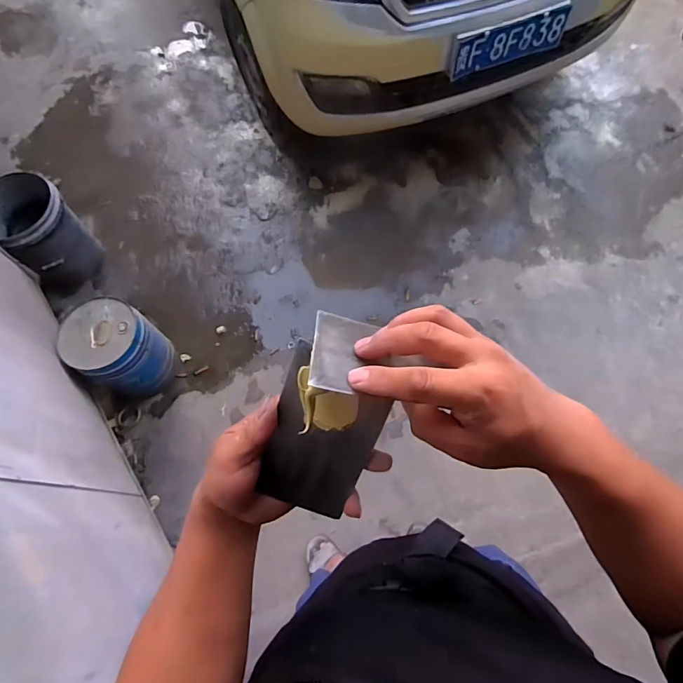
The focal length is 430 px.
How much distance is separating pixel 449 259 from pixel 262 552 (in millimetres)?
1355

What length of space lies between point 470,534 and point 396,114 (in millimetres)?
1497

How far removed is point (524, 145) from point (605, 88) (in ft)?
2.058

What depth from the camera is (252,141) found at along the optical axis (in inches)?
86.60

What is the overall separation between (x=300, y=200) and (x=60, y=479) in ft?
4.939

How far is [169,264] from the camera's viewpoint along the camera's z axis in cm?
190.7

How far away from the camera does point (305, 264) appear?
6.216ft

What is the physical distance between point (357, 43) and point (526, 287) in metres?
1.126

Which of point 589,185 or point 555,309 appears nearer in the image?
point 555,309

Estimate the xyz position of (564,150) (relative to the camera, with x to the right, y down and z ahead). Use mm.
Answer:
(1083, -929, 2112)

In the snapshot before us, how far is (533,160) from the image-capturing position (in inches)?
81.86

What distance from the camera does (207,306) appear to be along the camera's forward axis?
1844 millimetres

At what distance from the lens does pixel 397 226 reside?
71.32 inches

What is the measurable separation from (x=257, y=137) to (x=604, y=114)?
177.1 cm

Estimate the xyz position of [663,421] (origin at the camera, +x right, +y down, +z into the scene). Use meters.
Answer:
(1.118, 0.277, 1.510)

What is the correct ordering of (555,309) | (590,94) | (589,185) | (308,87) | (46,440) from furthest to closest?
(590,94)
(589,185)
(555,309)
(308,87)
(46,440)

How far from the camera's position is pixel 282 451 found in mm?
322

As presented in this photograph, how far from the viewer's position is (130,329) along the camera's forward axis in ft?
4.713

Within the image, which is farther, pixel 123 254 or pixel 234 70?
pixel 234 70

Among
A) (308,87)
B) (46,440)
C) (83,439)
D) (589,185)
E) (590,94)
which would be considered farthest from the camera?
(590,94)

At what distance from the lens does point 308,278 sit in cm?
185.7

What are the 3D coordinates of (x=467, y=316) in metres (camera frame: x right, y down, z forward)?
(0.520, -0.103, 1.795)

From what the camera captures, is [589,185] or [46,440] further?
[589,185]
